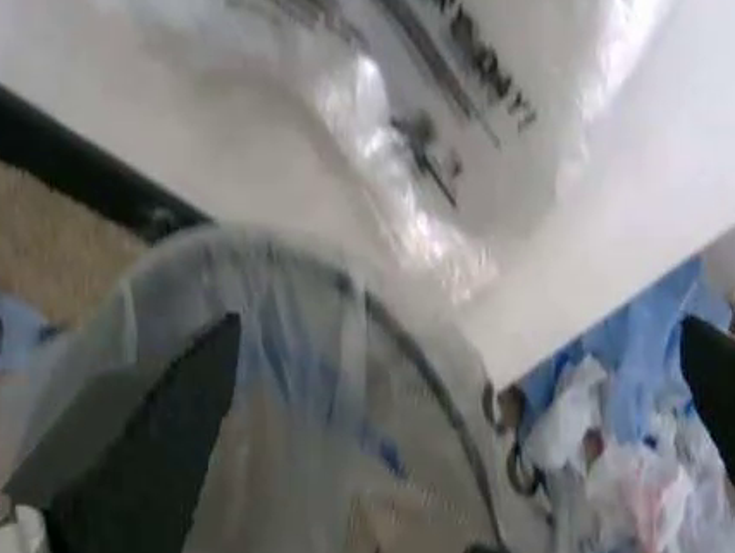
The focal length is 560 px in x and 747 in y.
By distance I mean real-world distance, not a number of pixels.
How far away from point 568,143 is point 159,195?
352mm

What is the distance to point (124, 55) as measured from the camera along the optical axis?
0.445 meters

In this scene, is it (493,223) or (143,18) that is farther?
(493,223)

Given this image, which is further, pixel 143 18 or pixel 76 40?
pixel 76 40

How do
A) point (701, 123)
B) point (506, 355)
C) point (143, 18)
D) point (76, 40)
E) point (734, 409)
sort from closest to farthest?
point (734, 409) < point (143, 18) < point (76, 40) < point (701, 123) < point (506, 355)

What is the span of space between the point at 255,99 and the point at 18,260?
206 millimetres

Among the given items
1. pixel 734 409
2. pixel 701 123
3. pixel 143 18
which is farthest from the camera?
pixel 701 123

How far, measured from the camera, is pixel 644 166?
1.845 feet

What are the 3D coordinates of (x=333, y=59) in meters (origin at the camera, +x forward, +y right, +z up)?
(0.425, -0.024, 0.119)

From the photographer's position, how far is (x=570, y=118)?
38.8 cm

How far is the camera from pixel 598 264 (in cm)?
66.0

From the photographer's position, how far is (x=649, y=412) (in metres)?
0.869

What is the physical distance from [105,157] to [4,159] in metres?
0.073

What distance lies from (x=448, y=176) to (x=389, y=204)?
50mm

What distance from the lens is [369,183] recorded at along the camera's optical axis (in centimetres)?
45.4

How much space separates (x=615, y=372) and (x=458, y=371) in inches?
26.23

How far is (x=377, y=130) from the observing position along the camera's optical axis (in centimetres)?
44.1

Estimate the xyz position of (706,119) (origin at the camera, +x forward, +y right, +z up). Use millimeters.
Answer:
(533, 335, 116)

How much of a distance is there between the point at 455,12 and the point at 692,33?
0.764ft

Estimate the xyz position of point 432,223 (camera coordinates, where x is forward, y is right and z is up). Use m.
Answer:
(0.453, 0.054, 0.031)

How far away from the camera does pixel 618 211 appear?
0.601m

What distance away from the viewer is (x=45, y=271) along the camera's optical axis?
0.467 metres

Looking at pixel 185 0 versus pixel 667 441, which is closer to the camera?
pixel 185 0
